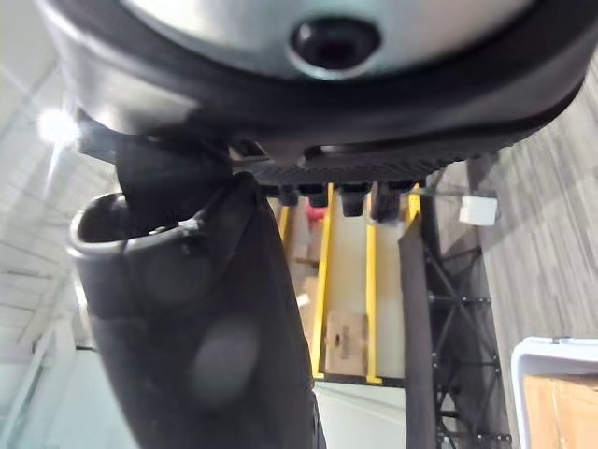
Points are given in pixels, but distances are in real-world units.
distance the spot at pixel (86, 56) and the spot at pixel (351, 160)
Straight line: 2.0 inches.

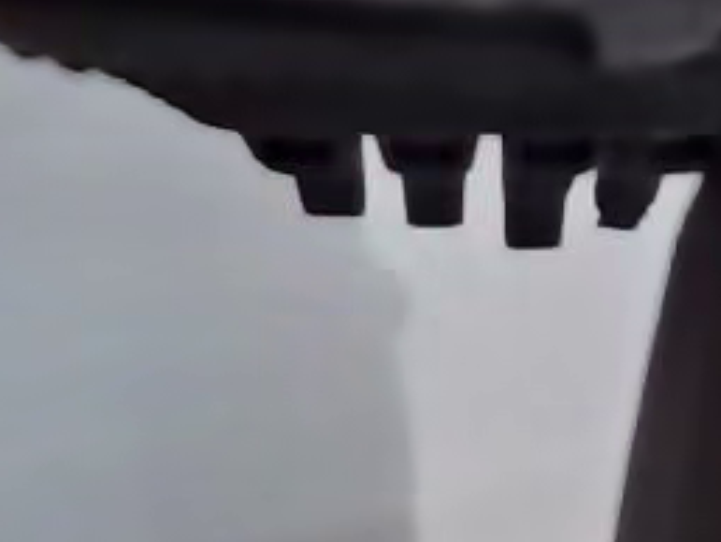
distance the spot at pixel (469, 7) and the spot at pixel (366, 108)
Straight line: 0.5 inches.

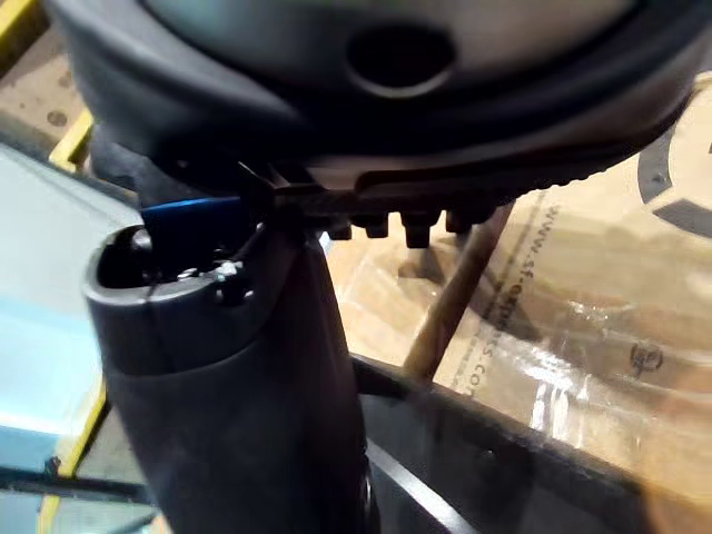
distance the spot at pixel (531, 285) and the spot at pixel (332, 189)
Straight line: 4.4 inches.

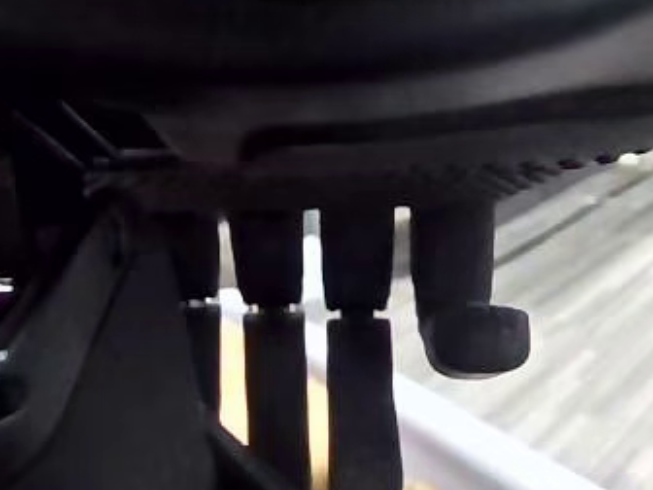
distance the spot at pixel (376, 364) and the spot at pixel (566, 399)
Straight line: 36.2 inches.

